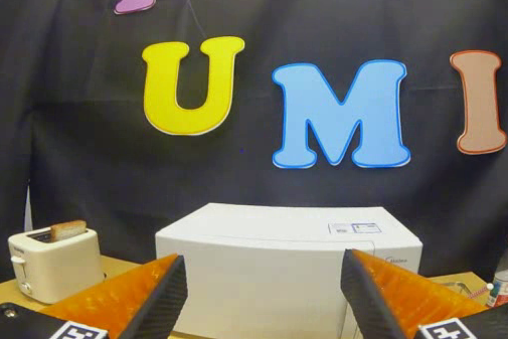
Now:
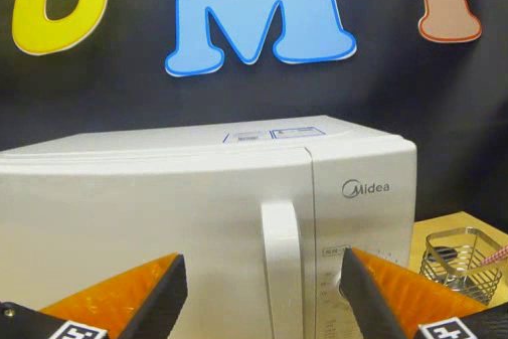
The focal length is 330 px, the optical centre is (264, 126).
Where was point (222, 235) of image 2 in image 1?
[327, 281]
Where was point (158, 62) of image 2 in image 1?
[267, 155]
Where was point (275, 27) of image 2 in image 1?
[355, 140]
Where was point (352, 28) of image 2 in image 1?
[409, 144]
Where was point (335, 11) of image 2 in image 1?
[399, 131]
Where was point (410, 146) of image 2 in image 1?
[417, 248]
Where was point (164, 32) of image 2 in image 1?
[273, 133]
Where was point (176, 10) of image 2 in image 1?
[284, 118]
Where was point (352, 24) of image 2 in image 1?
[410, 140]
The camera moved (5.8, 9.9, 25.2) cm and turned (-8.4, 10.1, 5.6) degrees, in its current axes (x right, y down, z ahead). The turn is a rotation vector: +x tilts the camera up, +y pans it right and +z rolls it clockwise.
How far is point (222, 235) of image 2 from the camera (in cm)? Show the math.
Match in image 1: (327, 281)
Lens distortion: too large to triangulate
Depth by eye ≈ 19.5 cm
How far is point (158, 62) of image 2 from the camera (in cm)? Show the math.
Match in image 1: (267, 155)
Lens distortion: too large to triangulate
Depth by eye ≈ 55.4 cm
